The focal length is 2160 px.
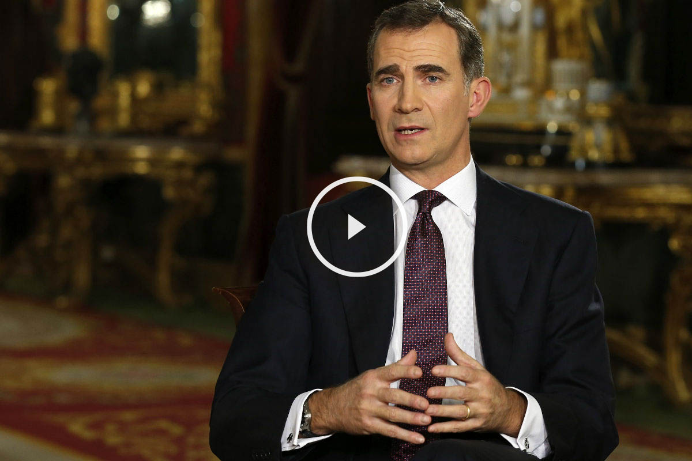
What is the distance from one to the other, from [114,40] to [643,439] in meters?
8.56

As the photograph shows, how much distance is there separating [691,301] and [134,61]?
23.1 feet

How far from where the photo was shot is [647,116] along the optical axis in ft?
35.9

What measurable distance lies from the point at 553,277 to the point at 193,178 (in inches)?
410

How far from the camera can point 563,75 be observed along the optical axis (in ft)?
35.6

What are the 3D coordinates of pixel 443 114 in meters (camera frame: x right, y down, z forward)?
(0.17, -0.20, 3.73)

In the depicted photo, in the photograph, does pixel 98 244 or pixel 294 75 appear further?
pixel 98 244

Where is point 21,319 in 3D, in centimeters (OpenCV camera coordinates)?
(-203, 56, 1347)

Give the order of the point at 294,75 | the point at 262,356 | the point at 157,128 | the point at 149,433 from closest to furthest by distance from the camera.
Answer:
the point at 262,356 < the point at 149,433 < the point at 294,75 < the point at 157,128

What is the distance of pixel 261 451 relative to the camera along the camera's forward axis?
355 centimetres

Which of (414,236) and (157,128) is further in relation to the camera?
(157,128)

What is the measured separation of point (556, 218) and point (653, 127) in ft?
23.7

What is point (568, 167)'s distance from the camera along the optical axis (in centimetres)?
940

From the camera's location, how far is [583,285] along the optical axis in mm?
3725

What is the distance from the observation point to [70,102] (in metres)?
17.1

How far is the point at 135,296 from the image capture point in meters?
15.5

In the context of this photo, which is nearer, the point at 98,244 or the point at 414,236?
the point at 414,236

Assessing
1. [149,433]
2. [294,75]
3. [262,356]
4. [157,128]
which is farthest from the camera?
[157,128]

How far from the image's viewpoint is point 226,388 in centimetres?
369

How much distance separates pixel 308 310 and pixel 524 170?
217 inches

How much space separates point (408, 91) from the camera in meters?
3.67

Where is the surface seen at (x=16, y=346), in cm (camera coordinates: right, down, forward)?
(-181, 64, 1184)

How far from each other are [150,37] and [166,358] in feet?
15.7
